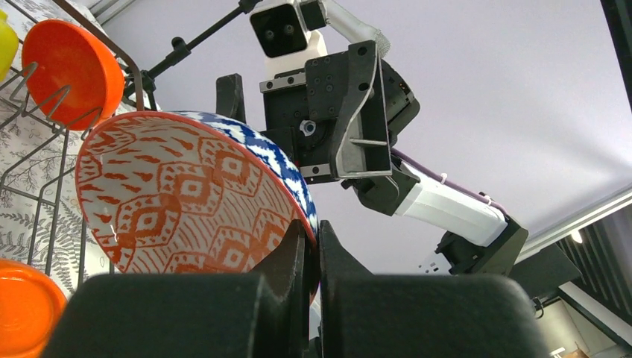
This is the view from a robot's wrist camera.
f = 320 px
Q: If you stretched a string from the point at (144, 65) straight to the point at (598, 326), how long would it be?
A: 5.011 m
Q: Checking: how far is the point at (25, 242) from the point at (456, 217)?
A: 0.475 m
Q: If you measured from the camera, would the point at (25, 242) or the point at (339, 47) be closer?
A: the point at (25, 242)
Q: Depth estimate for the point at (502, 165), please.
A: 0.806 m
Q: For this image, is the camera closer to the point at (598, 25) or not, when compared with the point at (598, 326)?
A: yes
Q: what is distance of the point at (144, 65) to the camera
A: 0.723 m
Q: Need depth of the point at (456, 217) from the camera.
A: 0.428 m
